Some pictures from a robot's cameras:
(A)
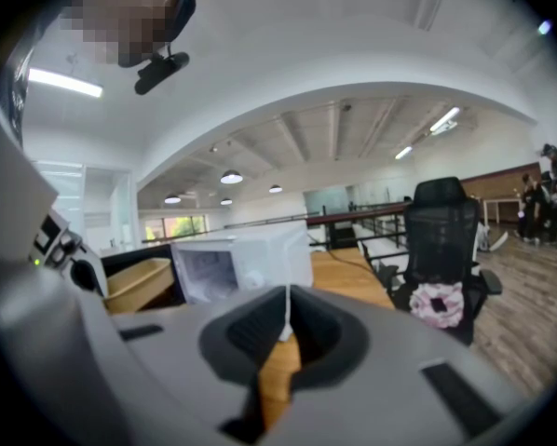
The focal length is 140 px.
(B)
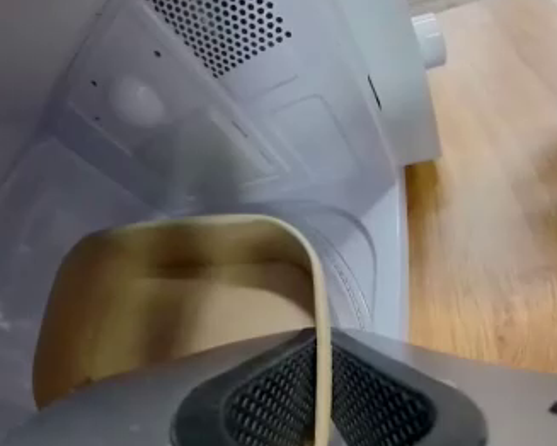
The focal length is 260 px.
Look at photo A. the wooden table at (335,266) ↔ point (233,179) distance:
3.30 metres
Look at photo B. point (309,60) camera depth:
0.10 metres
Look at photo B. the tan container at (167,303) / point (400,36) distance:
0.21 metres
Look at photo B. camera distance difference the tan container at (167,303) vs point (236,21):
0.06 metres
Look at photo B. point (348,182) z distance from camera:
0.17 metres
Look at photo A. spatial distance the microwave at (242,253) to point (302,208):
5.23 metres
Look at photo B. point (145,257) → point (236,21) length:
0.14 metres
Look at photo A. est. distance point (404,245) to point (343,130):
3.51 metres
